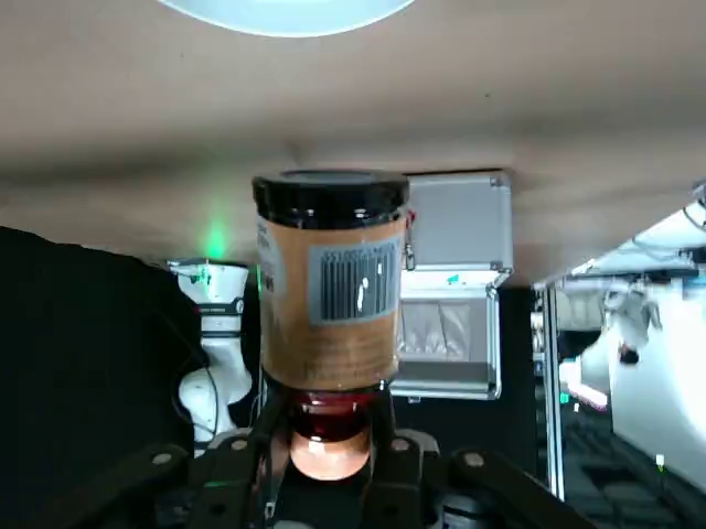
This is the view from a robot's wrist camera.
### Which one is farther, camera-wise: the spot at pixel (x=210, y=290) or the brown bottle at pixel (x=331, y=299)?
the spot at pixel (x=210, y=290)

### what is distance of the spot at pixel (x=225, y=388) to the camera
45.0 inches

### From where the camera stands, is the spot at pixel (x=667, y=224) or the spot at pixel (x=204, y=277) closer?
the spot at pixel (x=667, y=224)

### Tell which is farther away: the spot at pixel (x=226, y=224) or the spot at pixel (x=150, y=438).
the spot at pixel (x=150, y=438)

### Checking: how far is the spot at pixel (x=231, y=474) from my camera right now?
3.8 inches

